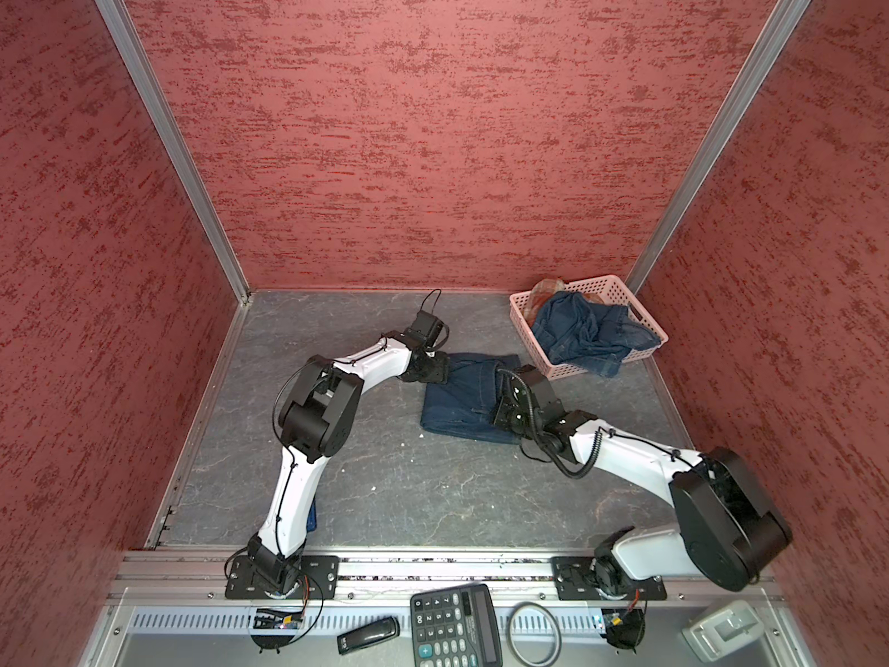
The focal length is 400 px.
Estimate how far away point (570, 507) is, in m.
0.844
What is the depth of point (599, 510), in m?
0.841
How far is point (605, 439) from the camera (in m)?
0.586
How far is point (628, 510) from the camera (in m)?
0.842
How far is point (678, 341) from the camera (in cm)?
104.3
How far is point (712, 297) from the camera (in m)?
0.933
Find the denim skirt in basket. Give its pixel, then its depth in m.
(572, 328), 1.040 m
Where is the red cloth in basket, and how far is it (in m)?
(545, 287), 1.110 m
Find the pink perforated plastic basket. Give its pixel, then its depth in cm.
(613, 292), 118.9 cm
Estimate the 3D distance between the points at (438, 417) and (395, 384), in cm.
15.2
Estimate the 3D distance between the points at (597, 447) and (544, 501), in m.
0.358
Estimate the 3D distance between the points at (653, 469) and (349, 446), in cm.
62.2
